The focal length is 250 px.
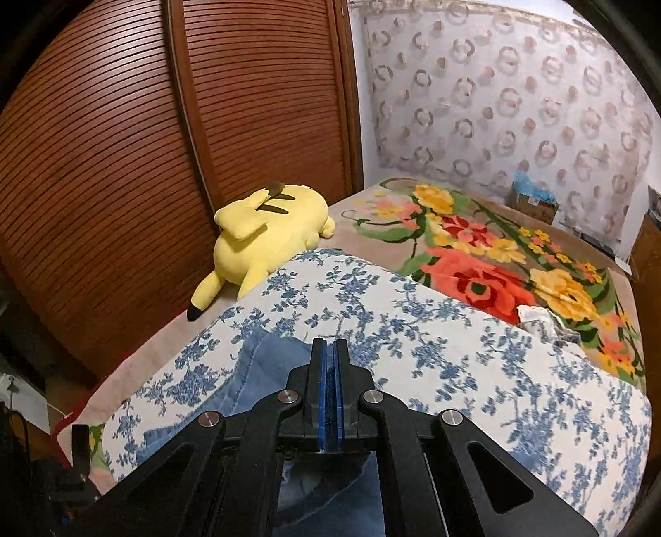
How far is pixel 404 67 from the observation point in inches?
51.70

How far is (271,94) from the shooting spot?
684 mm

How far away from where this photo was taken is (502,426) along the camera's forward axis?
17.2 cm

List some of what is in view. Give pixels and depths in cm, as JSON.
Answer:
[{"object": "flowered blanket", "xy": [496, 264], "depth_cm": 72.9}, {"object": "cardboard box", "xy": [533, 207], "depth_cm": 115.2}, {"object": "yellow plush toy", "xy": [269, 231], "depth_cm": 61.9}, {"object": "pants", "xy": [265, 368], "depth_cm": 19.5}]

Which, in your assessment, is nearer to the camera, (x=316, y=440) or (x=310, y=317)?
(x=316, y=440)

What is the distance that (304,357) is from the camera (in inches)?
7.46

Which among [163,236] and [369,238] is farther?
[369,238]

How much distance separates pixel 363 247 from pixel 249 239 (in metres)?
0.35

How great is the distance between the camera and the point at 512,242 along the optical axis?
81.4cm

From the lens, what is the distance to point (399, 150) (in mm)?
1830

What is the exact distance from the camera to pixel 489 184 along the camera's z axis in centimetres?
149.8

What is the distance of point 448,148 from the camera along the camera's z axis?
1.55 metres

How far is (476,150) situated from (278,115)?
1430mm

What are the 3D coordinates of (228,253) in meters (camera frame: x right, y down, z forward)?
(-0.229, -0.070, 0.571)

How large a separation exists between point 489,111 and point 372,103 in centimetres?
92.7

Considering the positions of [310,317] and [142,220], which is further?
[142,220]

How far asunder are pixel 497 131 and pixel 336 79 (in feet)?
3.83

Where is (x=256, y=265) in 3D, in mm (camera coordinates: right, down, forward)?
(-157, -40, 566)
